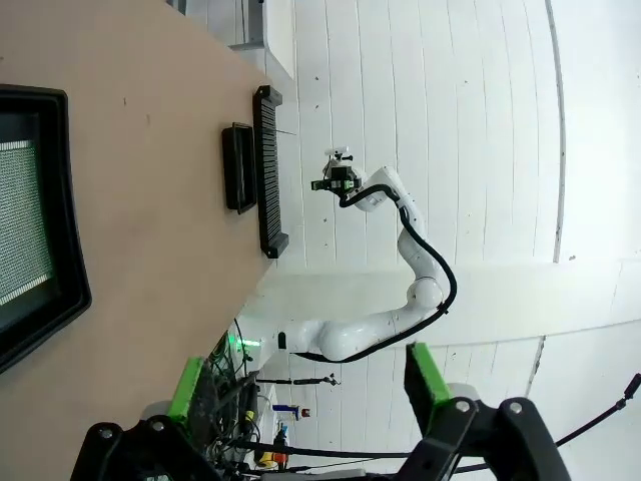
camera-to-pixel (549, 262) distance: 205 centimetres
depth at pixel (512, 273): 208 centimetres
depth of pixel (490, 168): 197 centimetres
